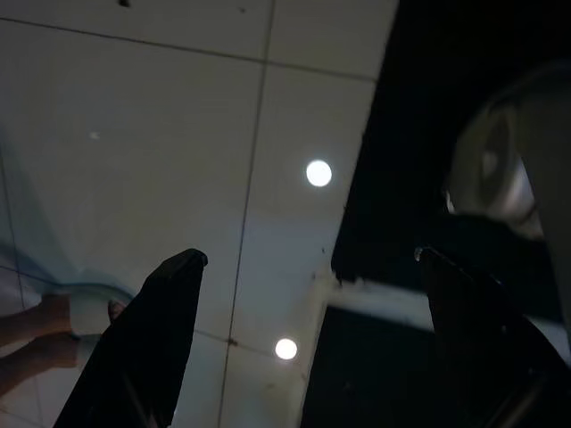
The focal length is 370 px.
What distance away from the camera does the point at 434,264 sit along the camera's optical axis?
10.2 centimetres

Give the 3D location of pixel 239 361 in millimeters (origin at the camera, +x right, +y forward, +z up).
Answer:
(-111, 824, -338)

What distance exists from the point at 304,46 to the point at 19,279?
2.966 ft

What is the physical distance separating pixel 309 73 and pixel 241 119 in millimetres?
141

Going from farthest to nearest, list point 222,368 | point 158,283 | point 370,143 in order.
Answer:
point 222,368, point 370,143, point 158,283

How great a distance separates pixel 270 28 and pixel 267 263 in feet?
1.361

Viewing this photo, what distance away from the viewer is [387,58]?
539 millimetres

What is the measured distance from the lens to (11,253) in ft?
2.950

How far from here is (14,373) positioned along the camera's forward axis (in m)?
0.902

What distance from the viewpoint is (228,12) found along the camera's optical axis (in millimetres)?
579

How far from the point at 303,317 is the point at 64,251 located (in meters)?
0.587

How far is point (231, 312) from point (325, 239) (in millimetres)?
278

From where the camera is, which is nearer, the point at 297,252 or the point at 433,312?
the point at 433,312

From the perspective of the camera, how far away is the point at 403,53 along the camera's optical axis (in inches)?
20.91

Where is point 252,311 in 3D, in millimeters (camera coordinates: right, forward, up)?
(-76, 763, -207)

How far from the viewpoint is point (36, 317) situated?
2.886 ft

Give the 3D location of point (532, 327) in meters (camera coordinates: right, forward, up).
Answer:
(0.049, 0.073, -0.023)

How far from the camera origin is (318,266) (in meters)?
0.682

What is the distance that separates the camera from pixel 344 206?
2.069ft

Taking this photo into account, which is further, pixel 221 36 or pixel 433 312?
pixel 221 36

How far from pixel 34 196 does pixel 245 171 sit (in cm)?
54.1

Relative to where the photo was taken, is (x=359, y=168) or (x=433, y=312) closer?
(x=433, y=312)

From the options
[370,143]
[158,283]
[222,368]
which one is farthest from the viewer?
[222,368]
